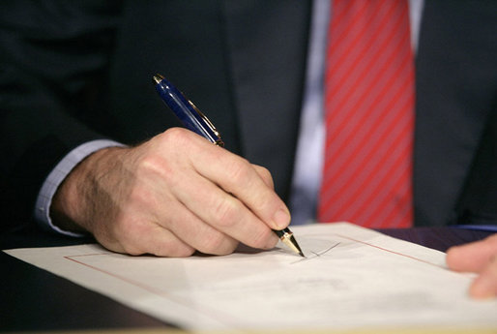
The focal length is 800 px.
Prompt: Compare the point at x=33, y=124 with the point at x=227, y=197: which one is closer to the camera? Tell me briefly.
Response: The point at x=227, y=197, by the look of it.

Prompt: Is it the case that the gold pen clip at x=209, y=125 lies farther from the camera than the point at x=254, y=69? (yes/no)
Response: no

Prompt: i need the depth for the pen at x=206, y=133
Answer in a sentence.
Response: It's about 45.6 centimeters away.

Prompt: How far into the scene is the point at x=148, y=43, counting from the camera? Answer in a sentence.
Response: The depth is 66.3 centimeters.

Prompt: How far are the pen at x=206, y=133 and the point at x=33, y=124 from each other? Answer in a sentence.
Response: It comes to 16.7 centimeters.

